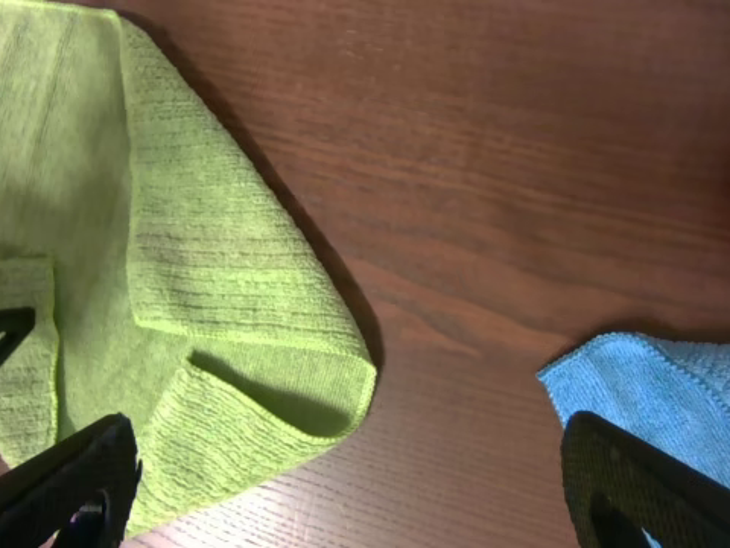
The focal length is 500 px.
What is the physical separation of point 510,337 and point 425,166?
9.7 centimetres

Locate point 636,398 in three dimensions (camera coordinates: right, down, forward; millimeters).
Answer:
(125, 57, 233)

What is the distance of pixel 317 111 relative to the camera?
26.9 centimetres

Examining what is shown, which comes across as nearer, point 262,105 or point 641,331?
point 641,331

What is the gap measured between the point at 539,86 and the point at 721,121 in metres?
0.086

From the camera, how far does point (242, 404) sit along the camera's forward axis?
255 mm

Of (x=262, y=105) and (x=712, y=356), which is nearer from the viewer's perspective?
(x=712, y=356)

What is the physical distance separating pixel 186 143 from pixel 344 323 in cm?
13.4

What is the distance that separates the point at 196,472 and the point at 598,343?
0.212 m

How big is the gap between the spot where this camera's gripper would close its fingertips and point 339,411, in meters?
0.164

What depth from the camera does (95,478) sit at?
79mm

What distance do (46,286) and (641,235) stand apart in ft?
1.062

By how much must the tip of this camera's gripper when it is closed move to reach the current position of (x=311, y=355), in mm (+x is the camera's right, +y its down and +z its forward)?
(-24, 8, 163)

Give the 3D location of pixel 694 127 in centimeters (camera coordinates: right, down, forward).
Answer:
(15.9, -7.1, 24.3)

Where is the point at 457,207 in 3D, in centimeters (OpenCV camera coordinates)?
(4.7, -3.4, 25.6)

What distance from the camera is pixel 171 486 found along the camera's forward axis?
257 millimetres

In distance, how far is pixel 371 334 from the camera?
25.8 centimetres

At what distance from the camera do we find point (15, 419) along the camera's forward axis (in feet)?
0.917

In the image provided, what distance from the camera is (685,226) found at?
0.792 feet

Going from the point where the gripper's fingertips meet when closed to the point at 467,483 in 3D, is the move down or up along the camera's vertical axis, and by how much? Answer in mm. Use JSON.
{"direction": "down", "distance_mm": 69}

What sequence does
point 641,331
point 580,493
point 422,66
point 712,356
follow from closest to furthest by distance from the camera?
point 580,493, point 712,356, point 641,331, point 422,66

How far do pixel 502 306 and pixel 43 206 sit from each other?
0.271 metres

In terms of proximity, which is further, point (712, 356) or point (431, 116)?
point (431, 116)

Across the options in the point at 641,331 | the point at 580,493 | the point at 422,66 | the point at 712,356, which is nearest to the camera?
the point at 580,493

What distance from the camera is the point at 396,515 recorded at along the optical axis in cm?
25.1

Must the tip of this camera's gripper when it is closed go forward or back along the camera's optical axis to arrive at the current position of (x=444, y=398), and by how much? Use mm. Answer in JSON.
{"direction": "forward", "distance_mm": 156}

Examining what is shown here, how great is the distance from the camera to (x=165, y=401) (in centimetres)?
26.6
